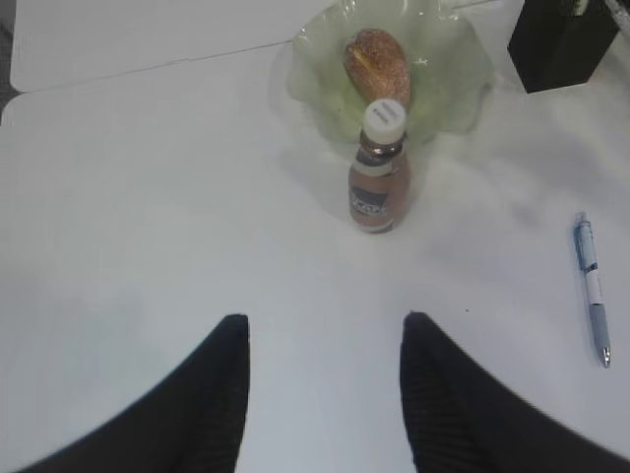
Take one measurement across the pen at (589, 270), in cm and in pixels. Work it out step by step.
True size ≈ 14.8 cm
Edges: (580, 214), (606, 367)
Apparent size = √((606 - 580)² + (367 - 214)²) = 155 px
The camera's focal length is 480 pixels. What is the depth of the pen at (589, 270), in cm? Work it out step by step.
Distance from the camera = focal length × true size / apparent size = 480 × 14.8 / 155 = 45.8 cm
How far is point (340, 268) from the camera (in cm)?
48.9
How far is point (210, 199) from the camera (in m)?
0.534
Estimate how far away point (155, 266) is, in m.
0.505
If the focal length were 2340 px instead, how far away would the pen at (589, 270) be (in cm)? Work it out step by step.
Distance from the camera = focal length × true size / apparent size = 2340 × 14.8 / 155 = 223.4 cm
